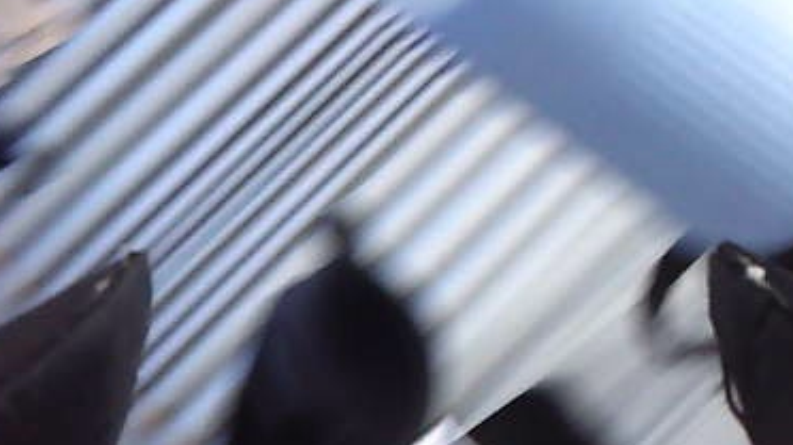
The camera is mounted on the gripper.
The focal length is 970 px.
**How much approach distance remains between the fingertips and the pale blue cup at (670, 28)? Reply in plain English.**
7.2 cm in the pointing direction.

**How far left or right should I steer the arm to line up with the pale blue cup at (670, 28)? Reply in plain English.**
For the pale blue cup at (670, 28): 4.9 cm right.

**To point directly at the pale blue cup at (670, 28), which way does the arm need to shift in the wrist camera view, upward or downward? Reply in plain English.**
The gripper should go up.

